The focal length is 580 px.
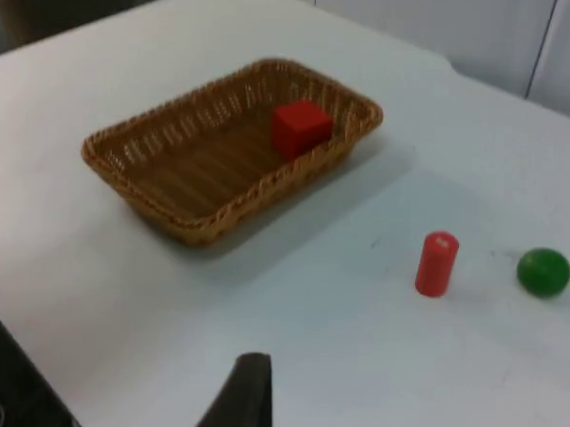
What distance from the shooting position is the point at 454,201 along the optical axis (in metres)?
0.634

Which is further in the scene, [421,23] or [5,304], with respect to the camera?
[421,23]

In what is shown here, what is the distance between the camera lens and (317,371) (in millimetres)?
472

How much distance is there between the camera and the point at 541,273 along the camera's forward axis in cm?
51.3

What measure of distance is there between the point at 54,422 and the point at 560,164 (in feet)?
3.851

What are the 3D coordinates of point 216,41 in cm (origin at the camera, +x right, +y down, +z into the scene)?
(-10.7, -26.7, 92.0)

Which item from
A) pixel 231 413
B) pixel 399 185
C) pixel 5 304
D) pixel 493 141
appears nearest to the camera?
pixel 231 413

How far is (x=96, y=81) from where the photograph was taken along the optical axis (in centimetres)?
82.6

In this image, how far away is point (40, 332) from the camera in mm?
504

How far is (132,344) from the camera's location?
494 millimetres

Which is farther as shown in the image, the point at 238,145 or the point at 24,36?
the point at 24,36

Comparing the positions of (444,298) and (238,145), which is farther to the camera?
(238,145)

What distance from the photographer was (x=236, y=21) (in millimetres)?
975

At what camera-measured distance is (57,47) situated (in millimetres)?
902

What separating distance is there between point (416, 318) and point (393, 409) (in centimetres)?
9.5

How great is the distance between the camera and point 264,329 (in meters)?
0.505

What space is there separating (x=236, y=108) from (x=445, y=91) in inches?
11.60

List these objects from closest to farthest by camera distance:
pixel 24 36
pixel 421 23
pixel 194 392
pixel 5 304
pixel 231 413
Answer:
pixel 231 413 → pixel 194 392 → pixel 5 304 → pixel 421 23 → pixel 24 36

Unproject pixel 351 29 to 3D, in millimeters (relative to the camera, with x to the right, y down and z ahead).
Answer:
(106, -296, 954)

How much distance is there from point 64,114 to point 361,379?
0.526 meters

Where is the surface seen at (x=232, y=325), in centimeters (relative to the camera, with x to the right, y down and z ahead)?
(-4.6, 9.8, 50.9)

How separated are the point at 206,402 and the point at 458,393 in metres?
0.198

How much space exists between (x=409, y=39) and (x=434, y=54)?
49 millimetres
